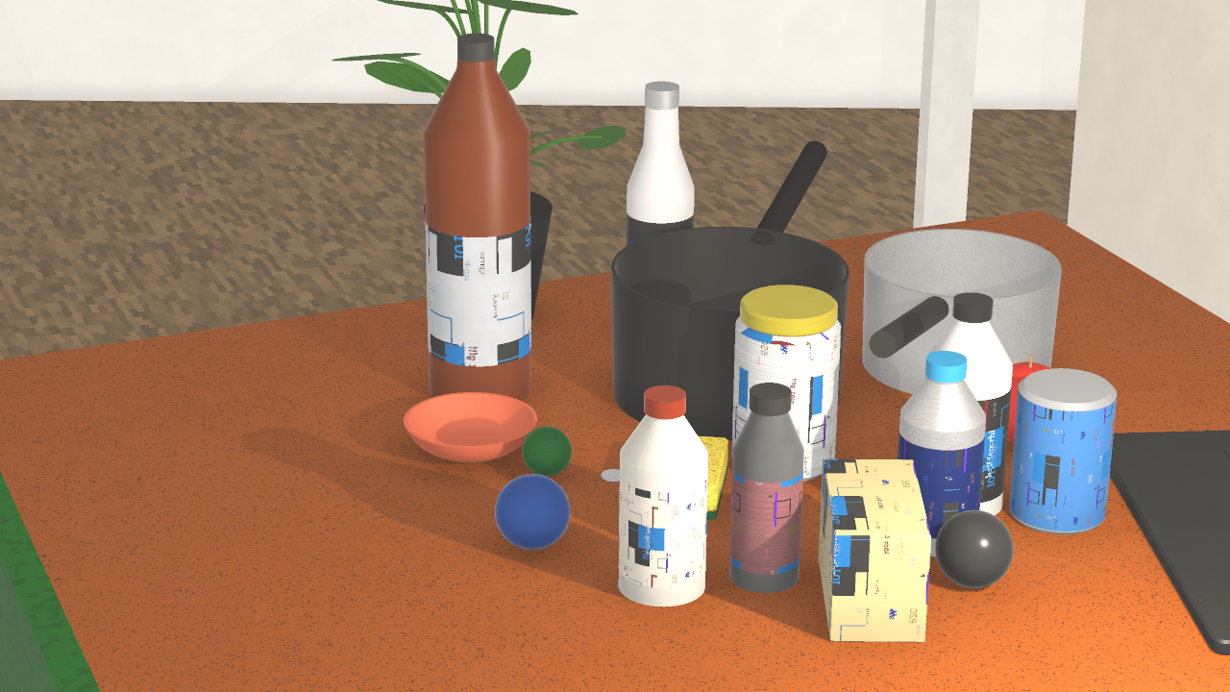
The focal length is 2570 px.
### How far is point <1067, 361> from where the picture was taken (m)?
Roughly 2.27m from the viewpoint.

### If I drew a straight line from the bottle at <663, 505> to point <678, 458>, how long would it be (m)?
Close to 0.04m.

### Roughly how far is the ball at <547, 451> from point <304, 186> in the actual scene (m)?
Approximately 2.64m.

### Range to the bottle at <663, 505> (m)?
Around 1.82m.

### Quick one: depth of the ball at <547, 451> (m)?
It's 2.03m away.

### Find the distance between point <304, 186> and the camera. Give it in m.
4.60m.

### From the viewpoint of this shot, is the box at <873, 551> under 3m away?
yes

